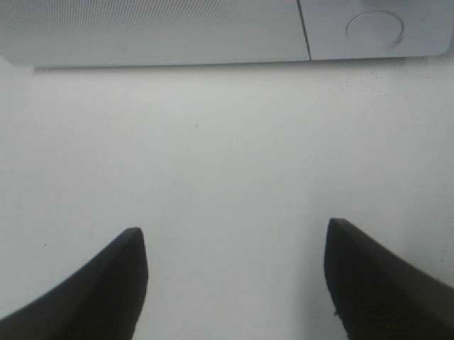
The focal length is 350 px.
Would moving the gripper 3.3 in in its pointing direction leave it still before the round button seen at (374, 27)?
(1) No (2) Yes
(2)
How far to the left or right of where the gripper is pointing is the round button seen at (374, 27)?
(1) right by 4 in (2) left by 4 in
(1)
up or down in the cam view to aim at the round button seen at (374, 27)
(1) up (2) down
(1)
